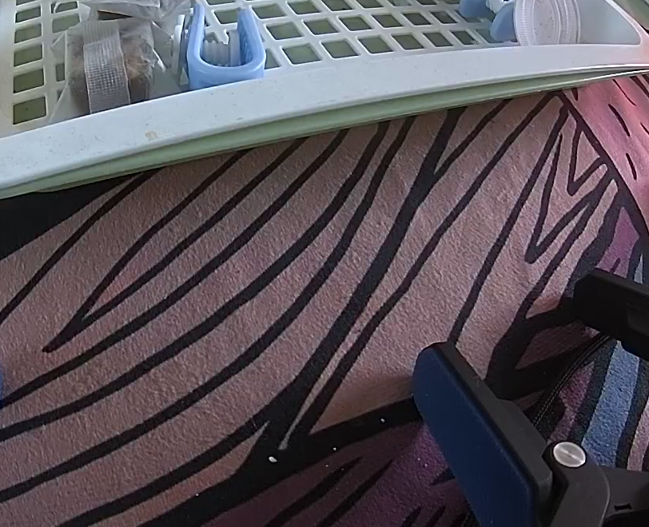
**Question:** What's the distance between the spot at (221, 462) and the spot at (527, 136) (millimetres)? Number only.
**Answer:** 161

**Question:** Which of the spot at (527, 136) and the spot at (505, 382) is at the greater distance from the camera?
**Answer:** spot at (527, 136)

**Question:** Tell me how far into the scene the spot at (621, 247) sits, measured from the camera. I need it in millimetres. Number only.
**Answer:** 162

**Question:** distance from camera to the spot at (543, 64) (millimetres)? Number only.
**Answer:** 145

**Question:** In this photo, does the spot at (228, 117) lie less than 60 mm from the point the shot was taken from? Answer yes or no.
**Answer:** no

**Question:** Checking: how far is the spot at (221, 462) from my camera right now (millimetres)? Number only.
**Answer:** 103

**Question:** i need the depth for the spot at (169, 285)
I need it in millimetres. Number only.
**Answer:** 122

